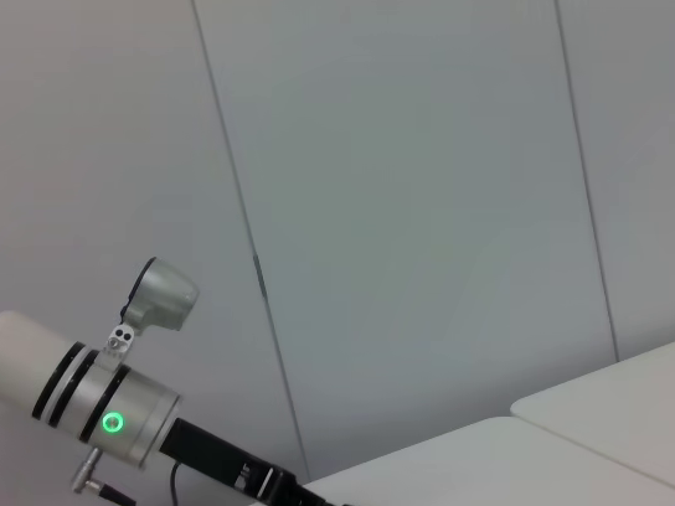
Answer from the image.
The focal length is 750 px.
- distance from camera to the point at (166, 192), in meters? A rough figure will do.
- 0.76 m
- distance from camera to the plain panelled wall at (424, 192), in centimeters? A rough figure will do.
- 83 cm
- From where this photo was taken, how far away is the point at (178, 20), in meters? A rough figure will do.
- 0.74 m
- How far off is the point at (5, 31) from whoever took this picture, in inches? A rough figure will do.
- 28 in
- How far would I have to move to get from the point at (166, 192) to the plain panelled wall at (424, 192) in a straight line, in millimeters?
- 277 mm
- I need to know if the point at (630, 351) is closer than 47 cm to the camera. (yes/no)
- no
